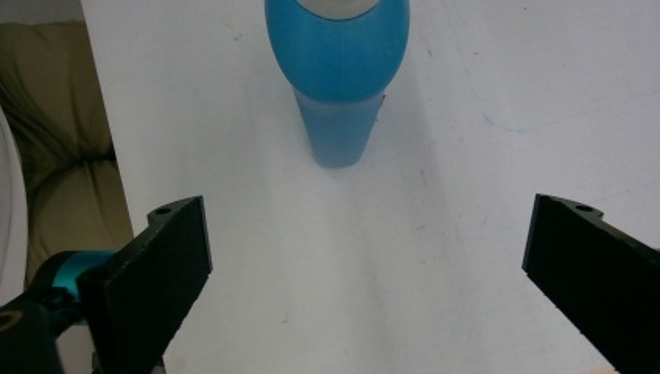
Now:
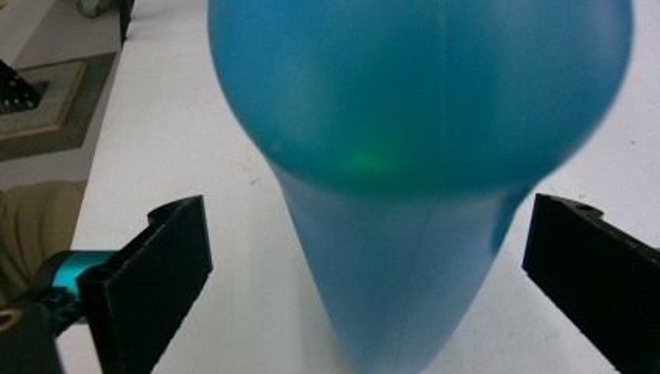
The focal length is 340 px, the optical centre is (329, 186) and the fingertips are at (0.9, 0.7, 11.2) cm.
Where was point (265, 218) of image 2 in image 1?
[251, 70]
